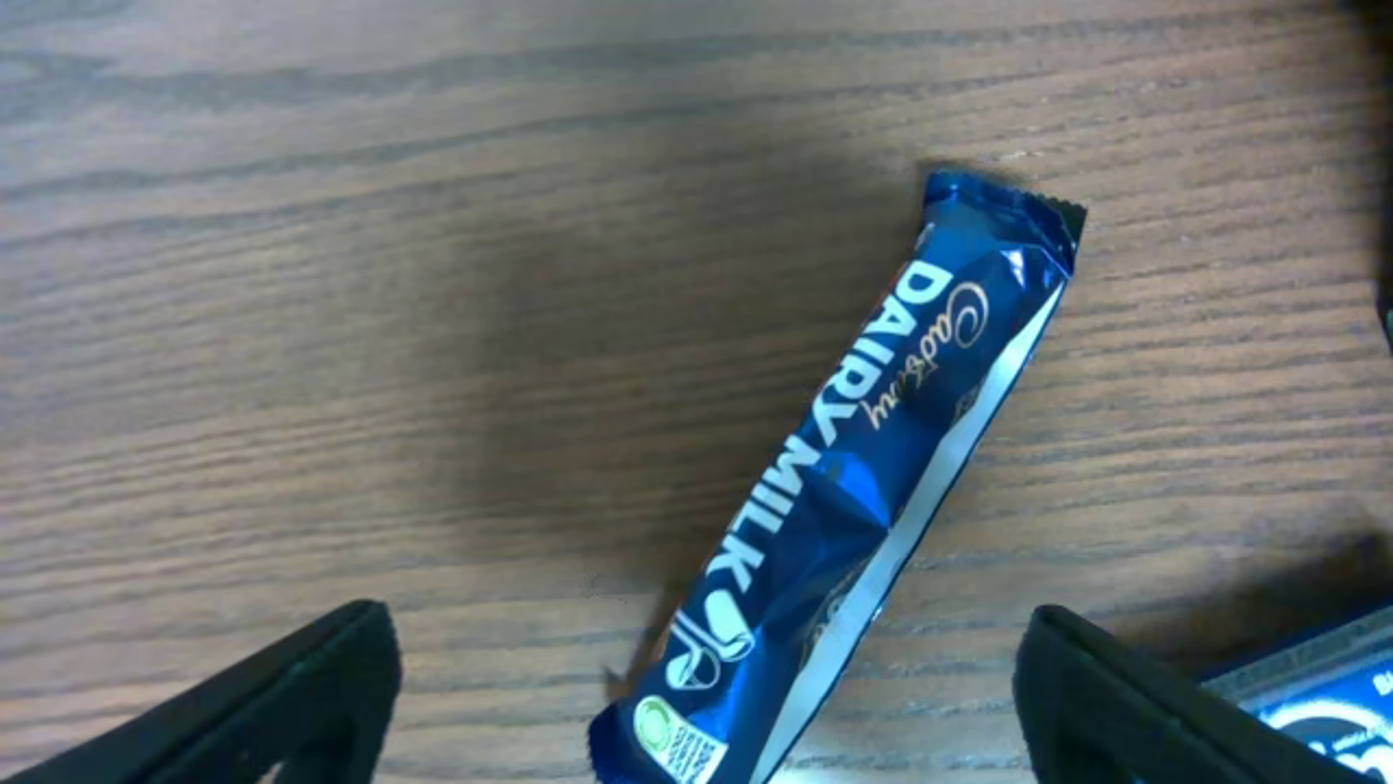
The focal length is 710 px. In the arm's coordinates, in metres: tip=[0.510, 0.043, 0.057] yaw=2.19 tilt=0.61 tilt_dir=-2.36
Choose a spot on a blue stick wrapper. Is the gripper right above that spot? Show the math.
Blue stick wrapper: pixel (830, 523)
Spot straight below the gripper: (719, 603)
Gap right in the image ≈ 0.020 m
Gap up in the image ≈ 0.015 m
Image right, in the arm's axes = (cos(yaw), sin(yaw)) = (cos(2.19), sin(2.19)) = (-0.580, 0.814)
Image up, in the arm's axes = (-sin(yaw), cos(yaw)) = (-0.814, -0.580)
Move = gap right · image right + gap up · image up = 0.020 · (-0.580, 0.814) + 0.015 · (-0.814, -0.580) = (-0.024, 0.008) m
New position = tip + move = (0.510, 0.043) + (-0.024, 0.008) = (0.486, 0.051) m
Distance to move = √((-0.024)² + 0.008²) = 0.025 m
Lined up (within 0.02 m)? 0.025 ≥ 0.02, so no
